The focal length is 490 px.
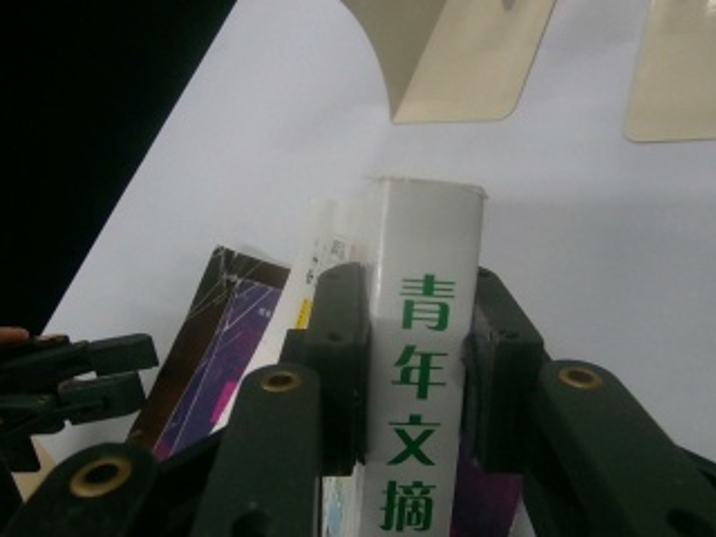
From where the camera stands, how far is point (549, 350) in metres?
0.213

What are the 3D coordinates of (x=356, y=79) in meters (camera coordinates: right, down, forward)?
(-0.001, -0.145, 0.373)

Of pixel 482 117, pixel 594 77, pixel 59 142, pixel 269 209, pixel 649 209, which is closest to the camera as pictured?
pixel 649 209

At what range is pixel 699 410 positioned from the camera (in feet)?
0.574

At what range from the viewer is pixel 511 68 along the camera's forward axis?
0.958 feet

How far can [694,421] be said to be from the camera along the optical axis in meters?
0.174

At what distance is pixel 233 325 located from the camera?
0.288 m

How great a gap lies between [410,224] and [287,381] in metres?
0.034

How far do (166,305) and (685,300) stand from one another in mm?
341

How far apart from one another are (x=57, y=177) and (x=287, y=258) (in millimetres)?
969

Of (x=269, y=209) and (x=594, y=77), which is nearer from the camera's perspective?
(x=594, y=77)

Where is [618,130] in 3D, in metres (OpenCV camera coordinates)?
(0.129, -0.068, 0.239)

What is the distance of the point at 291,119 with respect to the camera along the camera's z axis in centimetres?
39.7

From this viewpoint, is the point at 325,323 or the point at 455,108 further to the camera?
the point at 455,108

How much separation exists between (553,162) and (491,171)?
0.109 ft

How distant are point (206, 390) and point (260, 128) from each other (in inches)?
9.24

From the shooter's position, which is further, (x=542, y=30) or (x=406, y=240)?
(x=542, y=30)

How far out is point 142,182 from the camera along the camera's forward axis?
49.9 cm

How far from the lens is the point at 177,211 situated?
0.436 metres

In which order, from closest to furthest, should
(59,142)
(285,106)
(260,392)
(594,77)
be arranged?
(260,392)
(594,77)
(285,106)
(59,142)

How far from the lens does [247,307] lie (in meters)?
0.288

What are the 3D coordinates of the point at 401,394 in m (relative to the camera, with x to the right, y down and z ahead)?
(0.008, 0.022, 0.085)
